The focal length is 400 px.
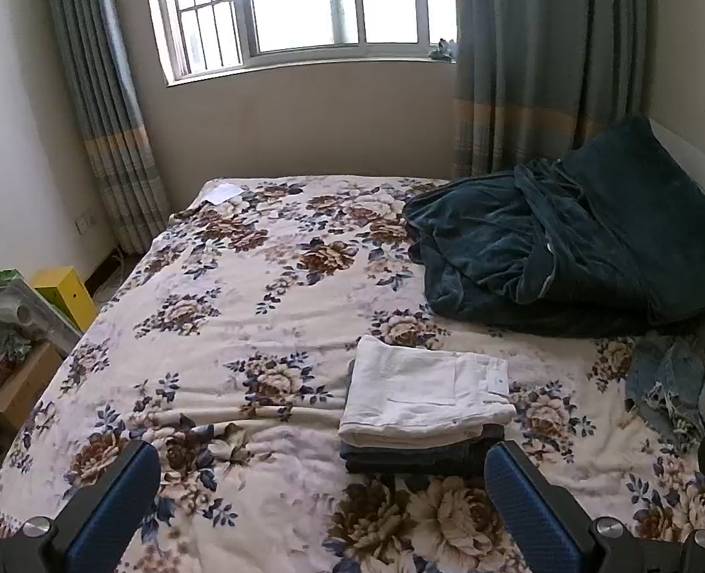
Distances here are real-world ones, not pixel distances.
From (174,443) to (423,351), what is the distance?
51.3 centimetres

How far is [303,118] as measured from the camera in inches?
66.00

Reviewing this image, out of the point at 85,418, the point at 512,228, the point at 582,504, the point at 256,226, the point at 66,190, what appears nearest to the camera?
the point at 582,504

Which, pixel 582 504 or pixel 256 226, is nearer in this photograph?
pixel 582 504

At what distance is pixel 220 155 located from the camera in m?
1.83

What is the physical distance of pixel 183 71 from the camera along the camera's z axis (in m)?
1.71

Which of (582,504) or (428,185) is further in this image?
(428,185)

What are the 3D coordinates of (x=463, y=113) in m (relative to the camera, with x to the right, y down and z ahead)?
(0.462, -0.714, 1.484)

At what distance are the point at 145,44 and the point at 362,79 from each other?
1.07 m

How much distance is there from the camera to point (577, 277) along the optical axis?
2.702 feet

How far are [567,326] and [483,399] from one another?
1.377 ft

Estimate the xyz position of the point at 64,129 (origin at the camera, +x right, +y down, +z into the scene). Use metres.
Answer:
(-1.471, -0.876, 1.564)

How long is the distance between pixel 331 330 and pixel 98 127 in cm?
168.2

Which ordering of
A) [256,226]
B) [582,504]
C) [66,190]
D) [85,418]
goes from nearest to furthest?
1. [582,504]
2. [85,418]
3. [256,226]
4. [66,190]

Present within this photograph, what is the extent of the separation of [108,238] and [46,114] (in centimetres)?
85.8

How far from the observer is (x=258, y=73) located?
1.57 metres

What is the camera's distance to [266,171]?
186.0cm

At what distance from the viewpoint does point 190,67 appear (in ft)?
5.70

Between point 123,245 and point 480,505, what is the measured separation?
2.26 m

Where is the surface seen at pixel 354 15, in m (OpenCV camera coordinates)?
(0.036, -1.212, 1.473)

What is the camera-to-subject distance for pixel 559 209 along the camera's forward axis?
999 mm

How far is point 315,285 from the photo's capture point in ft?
3.47

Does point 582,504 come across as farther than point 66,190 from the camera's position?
No
